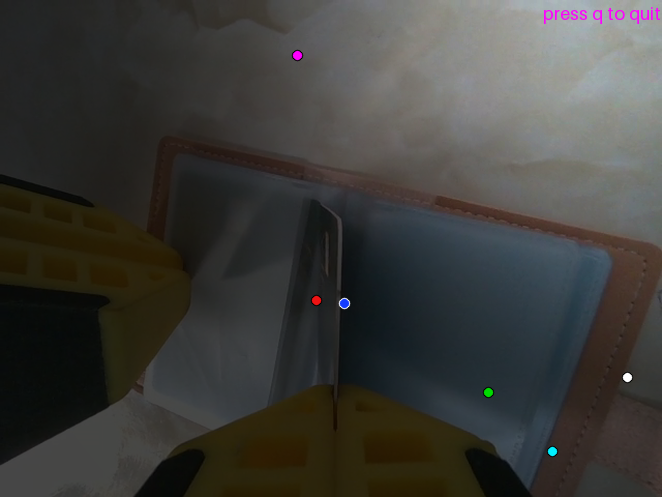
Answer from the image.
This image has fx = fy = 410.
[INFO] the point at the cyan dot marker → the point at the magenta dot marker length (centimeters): 14
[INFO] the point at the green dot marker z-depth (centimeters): 11
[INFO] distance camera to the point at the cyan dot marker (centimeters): 12
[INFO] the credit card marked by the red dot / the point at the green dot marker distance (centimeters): 6
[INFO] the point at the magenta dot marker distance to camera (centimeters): 13
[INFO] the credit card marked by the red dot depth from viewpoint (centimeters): 13
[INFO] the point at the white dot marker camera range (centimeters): 11
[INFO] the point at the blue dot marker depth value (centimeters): 13
